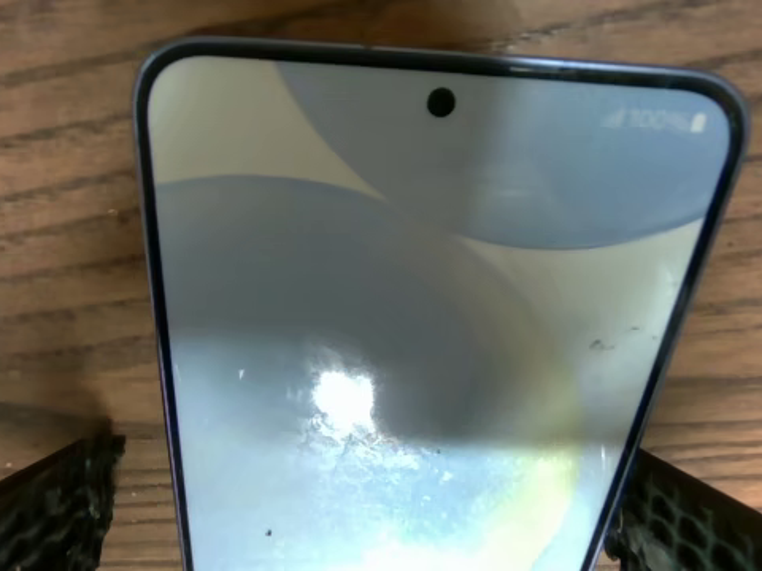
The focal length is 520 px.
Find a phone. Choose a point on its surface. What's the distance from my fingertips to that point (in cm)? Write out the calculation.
Where the fingertips would meet: at (356, 469), depth ≈ 9.5 cm
Phone: at (432, 214), depth ≈ 7.1 cm
Ahead = object depth − fingertip depth = 7.1 − 9.5 = -2.4 cm
Right of the fingertips ≈ 1.1 cm
Down from the fingertips ≈ -4.4 cm
Straight-line distance = √(ahead² + right² + down²) = √((-2.4)² + 1.1² + (-4.4)²) = 5.1 cm
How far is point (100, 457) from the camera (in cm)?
9.1
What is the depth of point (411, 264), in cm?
7.4
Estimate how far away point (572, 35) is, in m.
0.07
